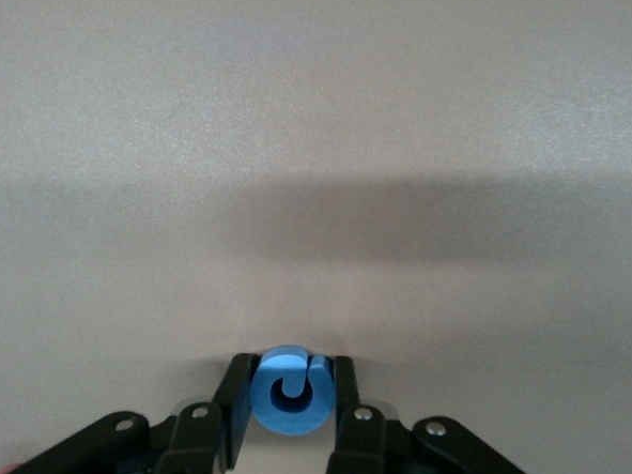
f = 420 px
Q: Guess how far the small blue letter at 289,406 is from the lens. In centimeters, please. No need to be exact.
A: 15
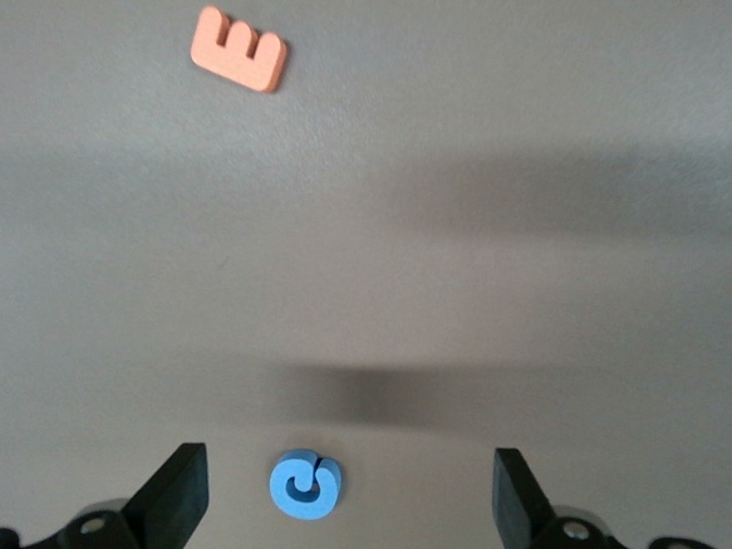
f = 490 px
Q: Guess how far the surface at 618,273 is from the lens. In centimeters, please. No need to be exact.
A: 18
